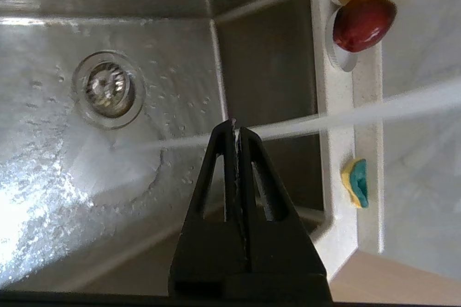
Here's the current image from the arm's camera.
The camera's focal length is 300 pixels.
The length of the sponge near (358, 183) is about 3.6 inches.
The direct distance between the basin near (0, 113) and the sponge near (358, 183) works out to 22.5 inches.
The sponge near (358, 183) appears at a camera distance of 21.5 inches.
